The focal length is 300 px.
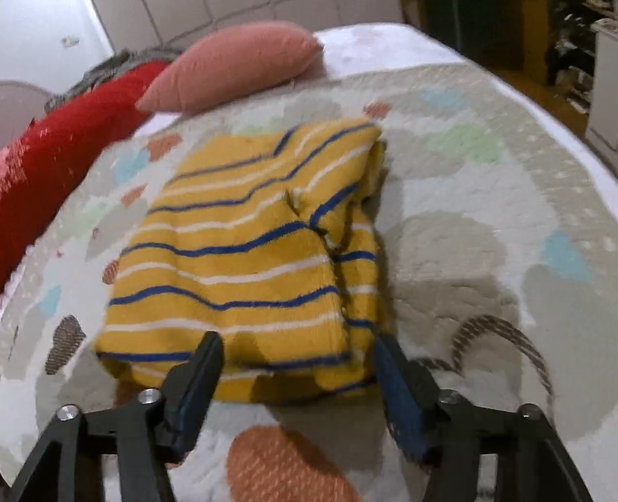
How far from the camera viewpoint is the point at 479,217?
0.259 metres

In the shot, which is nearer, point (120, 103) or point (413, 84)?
point (413, 84)

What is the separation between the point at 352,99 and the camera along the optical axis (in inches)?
19.58

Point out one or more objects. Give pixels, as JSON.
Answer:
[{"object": "yellow striped garment", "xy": [245, 259]}]

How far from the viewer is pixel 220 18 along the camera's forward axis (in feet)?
5.159

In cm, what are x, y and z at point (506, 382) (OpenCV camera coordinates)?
(13.5, 8.8, 15.9)

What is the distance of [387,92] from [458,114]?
0.154m

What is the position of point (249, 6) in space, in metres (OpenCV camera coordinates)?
(-0.393, -1.681, 1.525)

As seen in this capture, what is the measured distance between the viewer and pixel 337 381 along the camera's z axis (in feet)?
0.534

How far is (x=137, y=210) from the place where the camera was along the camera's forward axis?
1.314 ft

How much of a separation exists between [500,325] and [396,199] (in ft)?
0.539

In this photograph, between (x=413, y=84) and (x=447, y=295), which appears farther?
(x=413, y=84)

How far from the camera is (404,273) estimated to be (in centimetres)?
23.8

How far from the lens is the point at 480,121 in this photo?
1.219ft

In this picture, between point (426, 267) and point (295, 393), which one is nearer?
point (295, 393)

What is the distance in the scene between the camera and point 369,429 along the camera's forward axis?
0.540ft

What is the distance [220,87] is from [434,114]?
0.430 metres

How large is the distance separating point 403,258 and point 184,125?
58.6 cm
